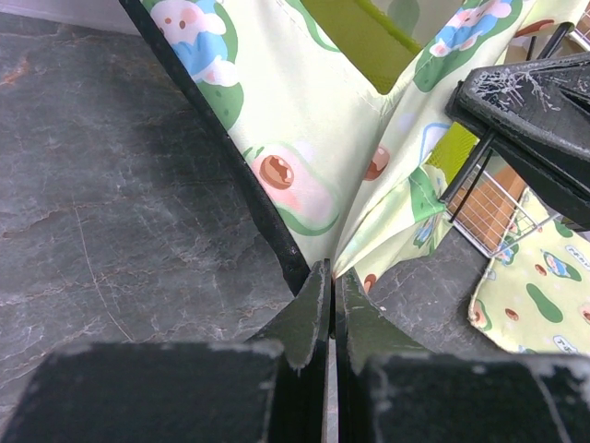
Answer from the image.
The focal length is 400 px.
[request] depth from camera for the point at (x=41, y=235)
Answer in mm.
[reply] 301 mm
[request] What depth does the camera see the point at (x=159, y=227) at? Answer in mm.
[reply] 339 mm
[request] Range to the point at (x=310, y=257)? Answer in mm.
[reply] 149 mm
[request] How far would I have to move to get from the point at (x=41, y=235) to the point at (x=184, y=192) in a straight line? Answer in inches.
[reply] 4.4 in
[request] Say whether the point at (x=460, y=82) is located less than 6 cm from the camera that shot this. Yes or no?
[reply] No
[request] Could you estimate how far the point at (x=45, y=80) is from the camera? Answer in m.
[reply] 0.369 m
